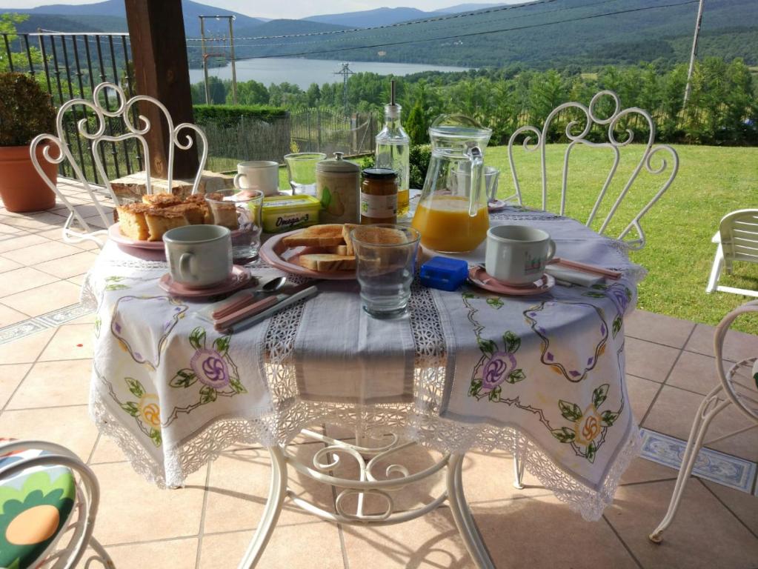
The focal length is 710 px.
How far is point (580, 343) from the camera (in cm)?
103.7
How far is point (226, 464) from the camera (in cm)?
182.0
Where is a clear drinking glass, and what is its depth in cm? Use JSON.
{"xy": [385, 267], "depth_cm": 104.0}
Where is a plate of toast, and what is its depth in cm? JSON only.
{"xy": [167, 218], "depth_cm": 129.2}
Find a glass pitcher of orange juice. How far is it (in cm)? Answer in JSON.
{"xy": [452, 189], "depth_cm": 131.5}
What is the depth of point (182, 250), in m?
1.077
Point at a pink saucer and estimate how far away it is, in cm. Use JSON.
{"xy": [207, 291], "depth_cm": 109.8}
